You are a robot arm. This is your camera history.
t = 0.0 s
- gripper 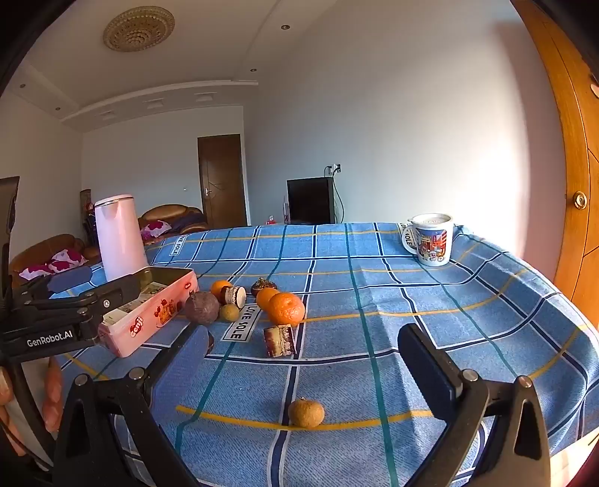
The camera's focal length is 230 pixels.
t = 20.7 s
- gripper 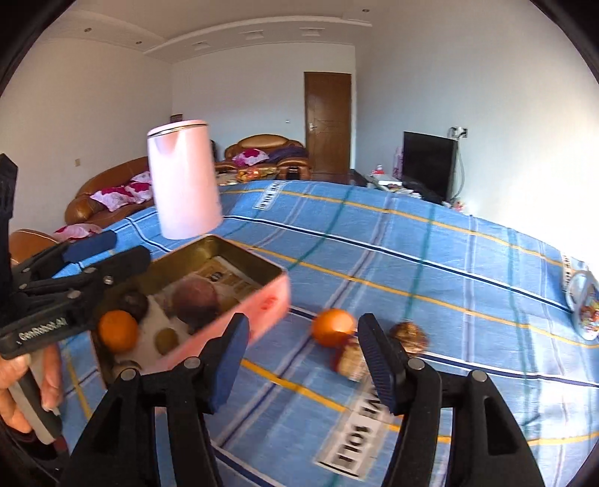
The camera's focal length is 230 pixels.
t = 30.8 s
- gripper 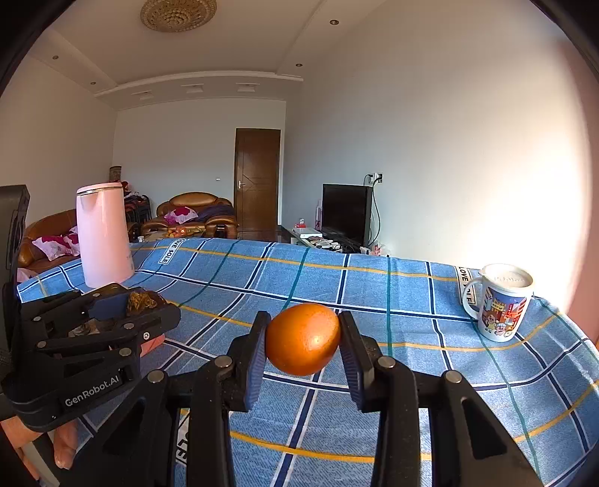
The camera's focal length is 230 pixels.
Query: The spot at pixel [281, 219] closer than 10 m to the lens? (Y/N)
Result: Y.
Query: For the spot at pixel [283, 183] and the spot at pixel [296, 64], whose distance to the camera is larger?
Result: The spot at pixel [283, 183].
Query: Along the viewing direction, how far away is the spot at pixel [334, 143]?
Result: Roughly 2.3 m.
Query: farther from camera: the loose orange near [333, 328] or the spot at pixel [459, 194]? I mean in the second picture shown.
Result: The spot at pixel [459, 194].
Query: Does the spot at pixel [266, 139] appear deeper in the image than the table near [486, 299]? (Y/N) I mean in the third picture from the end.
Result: Y.
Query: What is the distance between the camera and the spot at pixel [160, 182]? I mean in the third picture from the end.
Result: Roughly 3.6 m.
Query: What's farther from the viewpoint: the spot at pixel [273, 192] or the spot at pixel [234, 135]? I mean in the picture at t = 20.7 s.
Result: The spot at pixel [234, 135].
